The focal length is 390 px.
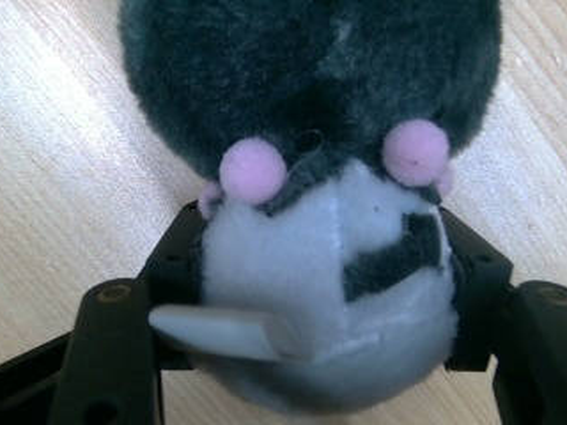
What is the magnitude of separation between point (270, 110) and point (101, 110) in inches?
2.46

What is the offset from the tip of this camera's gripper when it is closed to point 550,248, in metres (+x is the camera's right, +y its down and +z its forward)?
(0.071, 0.004, 0.002)

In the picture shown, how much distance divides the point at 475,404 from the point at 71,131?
5.75 inches

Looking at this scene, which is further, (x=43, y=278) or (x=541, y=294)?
(x=43, y=278)

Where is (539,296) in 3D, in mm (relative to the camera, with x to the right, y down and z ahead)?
(46, 15, 70)

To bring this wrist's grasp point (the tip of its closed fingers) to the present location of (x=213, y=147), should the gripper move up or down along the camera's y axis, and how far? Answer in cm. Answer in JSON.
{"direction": "up", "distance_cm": 1.8}

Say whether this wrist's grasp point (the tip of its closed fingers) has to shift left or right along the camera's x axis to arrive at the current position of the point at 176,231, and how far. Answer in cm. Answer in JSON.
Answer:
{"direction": "left", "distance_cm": 3.0}

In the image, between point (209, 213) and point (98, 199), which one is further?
point (98, 199)

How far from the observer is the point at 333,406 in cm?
6.8

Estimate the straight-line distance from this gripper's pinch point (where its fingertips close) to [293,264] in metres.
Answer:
0.048

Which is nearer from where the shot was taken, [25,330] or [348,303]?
[348,303]

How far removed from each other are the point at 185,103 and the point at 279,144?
0.057 feet

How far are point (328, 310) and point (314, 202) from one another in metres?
0.018

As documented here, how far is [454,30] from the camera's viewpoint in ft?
0.210

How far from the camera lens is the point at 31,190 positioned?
0.351 ft

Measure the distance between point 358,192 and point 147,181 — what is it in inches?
2.61

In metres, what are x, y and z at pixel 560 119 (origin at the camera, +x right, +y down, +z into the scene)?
(0.078, -0.026, 0.108)

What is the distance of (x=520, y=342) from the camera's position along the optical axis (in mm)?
66

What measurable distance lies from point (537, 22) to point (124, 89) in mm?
113

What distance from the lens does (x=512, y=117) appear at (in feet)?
0.354

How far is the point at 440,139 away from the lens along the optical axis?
0.208 ft

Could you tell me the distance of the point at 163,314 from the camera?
6.5 centimetres

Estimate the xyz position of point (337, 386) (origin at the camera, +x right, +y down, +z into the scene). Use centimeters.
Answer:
(0.9, 3.0, 6.6)

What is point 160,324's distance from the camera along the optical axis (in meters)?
0.064

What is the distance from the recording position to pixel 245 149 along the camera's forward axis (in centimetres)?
6.4
